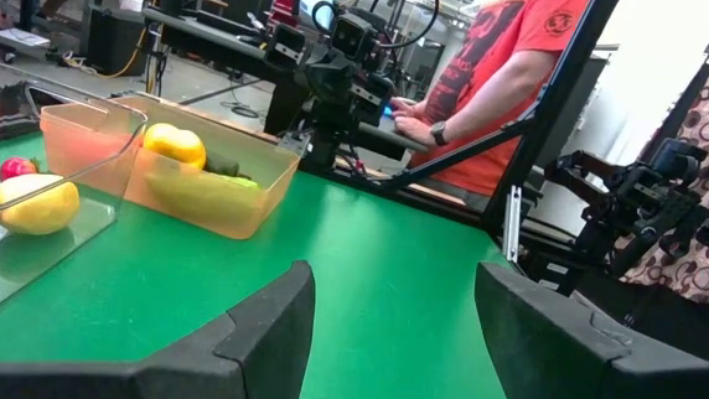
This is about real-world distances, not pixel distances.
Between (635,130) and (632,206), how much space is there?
11.356 ft

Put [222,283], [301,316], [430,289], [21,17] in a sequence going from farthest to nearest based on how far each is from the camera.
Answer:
[21,17]
[430,289]
[222,283]
[301,316]

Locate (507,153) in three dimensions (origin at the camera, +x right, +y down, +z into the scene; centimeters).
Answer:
(36.3, -11.0, 94.7)

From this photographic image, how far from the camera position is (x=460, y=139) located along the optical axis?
3.443ft

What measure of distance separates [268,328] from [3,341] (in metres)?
0.284

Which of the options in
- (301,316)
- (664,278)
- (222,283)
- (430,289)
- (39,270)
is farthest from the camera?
(664,278)

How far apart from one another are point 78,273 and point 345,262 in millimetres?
274

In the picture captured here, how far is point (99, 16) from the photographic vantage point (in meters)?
3.575

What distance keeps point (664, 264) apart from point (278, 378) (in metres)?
3.177

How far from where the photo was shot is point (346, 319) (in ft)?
1.295

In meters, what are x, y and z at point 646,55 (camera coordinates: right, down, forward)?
(2.557, -1.264, 3.467)

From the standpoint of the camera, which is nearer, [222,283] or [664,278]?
[222,283]

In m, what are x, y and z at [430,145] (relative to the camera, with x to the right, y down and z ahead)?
(0.204, -0.143, 1.073)

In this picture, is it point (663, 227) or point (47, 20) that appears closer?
point (663, 227)

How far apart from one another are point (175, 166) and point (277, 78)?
664mm

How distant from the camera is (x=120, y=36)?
3637 millimetres

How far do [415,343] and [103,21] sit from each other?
4.286 meters

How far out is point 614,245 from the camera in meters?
0.845

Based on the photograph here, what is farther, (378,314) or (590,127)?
(590,127)

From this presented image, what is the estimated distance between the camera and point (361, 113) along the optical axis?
57.6 cm

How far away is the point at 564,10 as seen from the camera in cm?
87.4

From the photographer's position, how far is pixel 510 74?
932mm

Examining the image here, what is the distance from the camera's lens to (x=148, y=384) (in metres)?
0.038
